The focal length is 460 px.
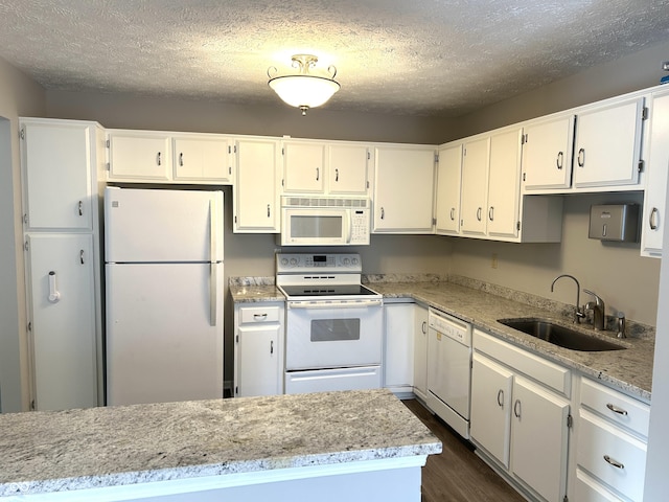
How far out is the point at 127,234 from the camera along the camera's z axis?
3115 millimetres

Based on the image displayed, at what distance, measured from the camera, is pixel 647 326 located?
244cm

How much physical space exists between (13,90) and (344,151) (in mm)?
2337

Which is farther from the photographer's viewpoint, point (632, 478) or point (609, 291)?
point (609, 291)

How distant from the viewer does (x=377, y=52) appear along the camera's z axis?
260cm

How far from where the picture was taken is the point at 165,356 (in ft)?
10.5

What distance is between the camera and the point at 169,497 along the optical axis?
3.59 ft

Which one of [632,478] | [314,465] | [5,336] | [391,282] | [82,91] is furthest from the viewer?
[391,282]

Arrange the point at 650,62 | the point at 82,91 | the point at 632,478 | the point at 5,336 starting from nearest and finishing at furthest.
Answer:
the point at 632,478, the point at 650,62, the point at 5,336, the point at 82,91

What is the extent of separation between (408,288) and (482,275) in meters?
0.64

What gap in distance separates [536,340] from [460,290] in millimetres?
1572

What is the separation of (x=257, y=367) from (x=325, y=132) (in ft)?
6.86

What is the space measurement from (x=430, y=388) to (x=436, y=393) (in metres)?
0.11

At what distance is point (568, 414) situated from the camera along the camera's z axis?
2.17 metres

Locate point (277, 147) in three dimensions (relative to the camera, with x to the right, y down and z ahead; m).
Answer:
(-0.46, -0.83, 3.71)

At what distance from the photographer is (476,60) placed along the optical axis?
2697 millimetres

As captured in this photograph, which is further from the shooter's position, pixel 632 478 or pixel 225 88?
pixel 225 88

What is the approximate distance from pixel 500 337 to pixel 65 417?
7.25 ft

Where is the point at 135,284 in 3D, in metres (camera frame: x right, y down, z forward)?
(-1.36, 0.23, 3.15)

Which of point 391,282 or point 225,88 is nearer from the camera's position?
point 225,88

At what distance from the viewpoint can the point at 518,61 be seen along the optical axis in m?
2.70

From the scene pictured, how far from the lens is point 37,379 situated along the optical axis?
3160mm

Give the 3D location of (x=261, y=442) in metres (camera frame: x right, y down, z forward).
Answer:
(-0.18, 0.48, 1.16)
